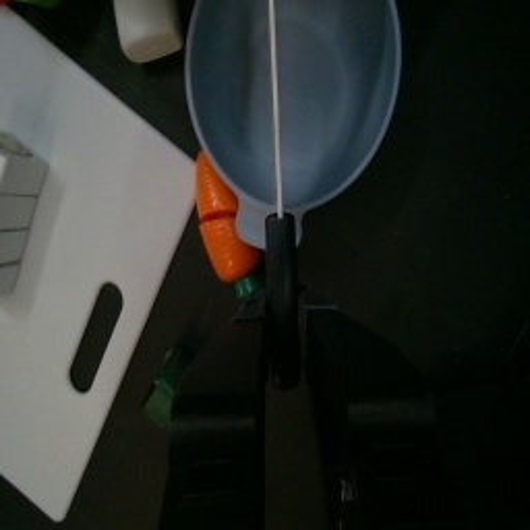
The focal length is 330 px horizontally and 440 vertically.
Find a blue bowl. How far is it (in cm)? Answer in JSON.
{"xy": [332, 94], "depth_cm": 22.4}
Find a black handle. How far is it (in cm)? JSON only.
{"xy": [276, 292], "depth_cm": 12.0}
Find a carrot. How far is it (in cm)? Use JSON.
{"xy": [222, 234], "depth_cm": 22.1}
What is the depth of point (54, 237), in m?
0.261
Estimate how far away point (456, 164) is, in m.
0.222
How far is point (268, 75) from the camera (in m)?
0.227
